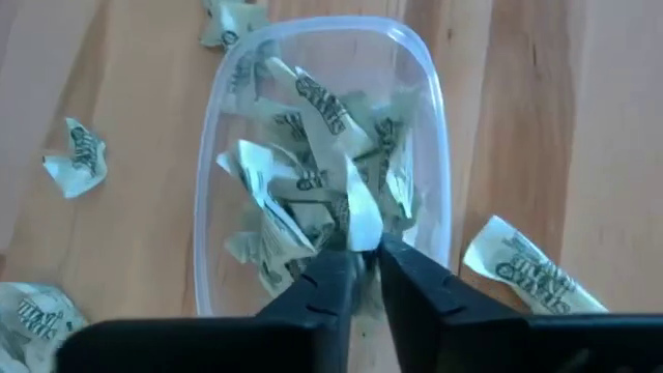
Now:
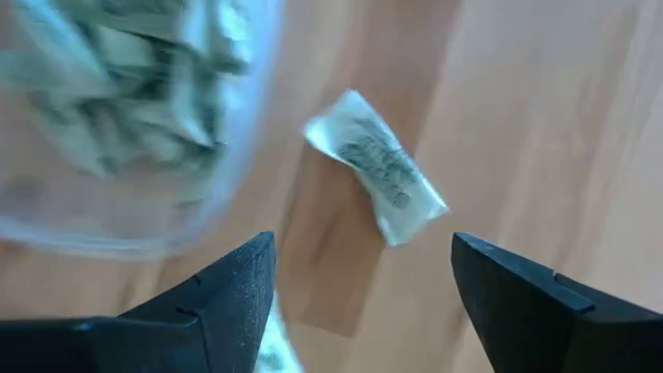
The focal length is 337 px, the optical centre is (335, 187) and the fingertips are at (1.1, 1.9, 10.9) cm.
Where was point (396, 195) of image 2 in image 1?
[554, 303]
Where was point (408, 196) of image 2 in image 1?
[566, 304]
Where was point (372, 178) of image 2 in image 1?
[526, 290]
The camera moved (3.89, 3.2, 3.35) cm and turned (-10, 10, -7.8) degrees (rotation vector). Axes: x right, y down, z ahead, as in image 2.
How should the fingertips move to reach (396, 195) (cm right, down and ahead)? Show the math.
Match in image 1: (554, 303)
Lens distortion: small
Corrected for the turn = (554, 303) rotated by (10, -10, 7.8) degrees = (459, 255)
Shift in x = 459 - 396 = 63 px
Pixels from centre = 459 - 335 = 124 px
Depth = (focal length · move right - pixels from centre · move ahead) / shift = (337 · 3.89 - 124 · 3.35) / 63 = (1310.93 - 415.4) / 63 = 895.53 / 63 = 14.2 cm
Right of the camera = (x - centre x) · depth / focal length = (396 - 335) · 14.2 / 337 = 2.6 cm
Down from the camera = (y - centre y) · depth / focal length = (195 - 187) · 14.2 / 337 = 0.3 cm
From the fingertips = (right, down, depth) - fingertips = (2.6, 0.3, 14.2) - (1.1, 1.9, 10.9) = (1.5, -1.6, 3.3) cm
Between the fingers? no
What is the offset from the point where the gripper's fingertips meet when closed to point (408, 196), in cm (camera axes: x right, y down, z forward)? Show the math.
Match in image 1: (566, 304)
Lens distortion: small
Corrected for the turn = (566, 304) rotated by (10, -10, 7.8) degrees = (469, 256)
Shift in x = 469 - 408 = 61 px
Pixels from centre = 469 - 335 = 134 px
Depth = (focal length · move right - pixels from centre · move ahead) / shift = (337 · 3.89 - 134 · 3.35) / 61 = (1310.93 - 448.9) / 61 = 862.03 / 61 = 14.1 cm
Right of the camera = (x - centre x) · depth / focal length = (408 - 335) · 14.1 / 337 = 3.1 cm
Down from the camera = (y - centre y) · depth / focal length = (196 - 187) · 14.1 / 337 = 0.4 cm
From the fingertips = (right, down, depth) - fingertips = (3.1, 0.4, 14.1) - (1.1, 1.9, 10.9) = (2.0, -1.5, 3.2) cm
Between the fingers? no
